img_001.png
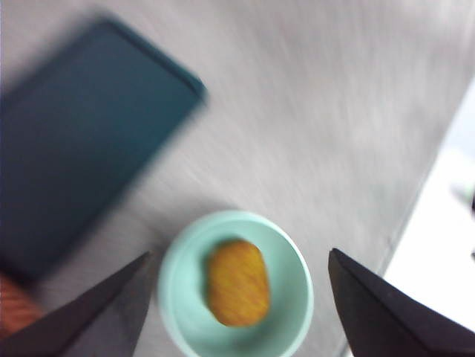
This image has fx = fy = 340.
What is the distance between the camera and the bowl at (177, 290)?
The depth of the bowl at (177, 290) is 296 millimeters.
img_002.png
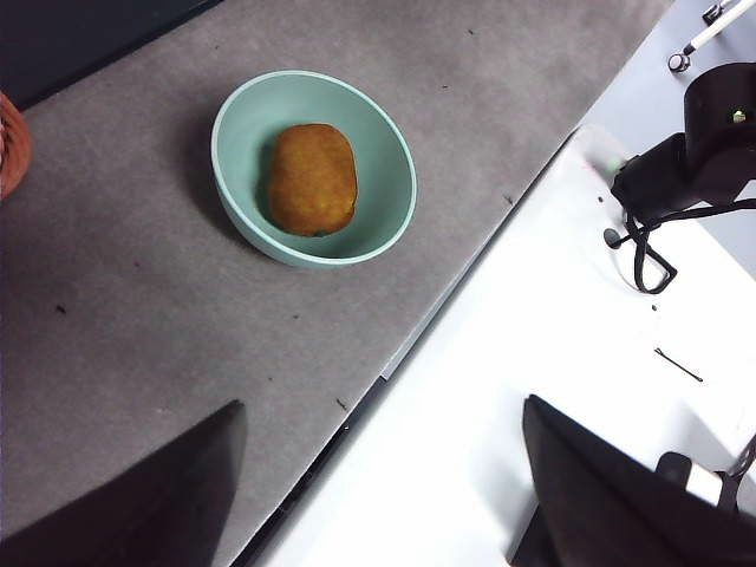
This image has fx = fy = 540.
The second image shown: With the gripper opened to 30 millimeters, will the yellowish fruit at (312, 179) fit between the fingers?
No.
